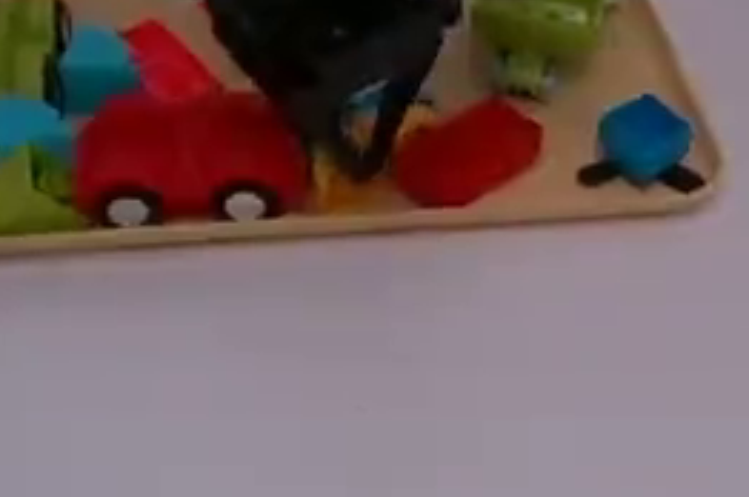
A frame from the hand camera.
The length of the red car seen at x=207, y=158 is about 3.8 inches.
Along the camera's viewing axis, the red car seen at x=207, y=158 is 18.6 inches out.
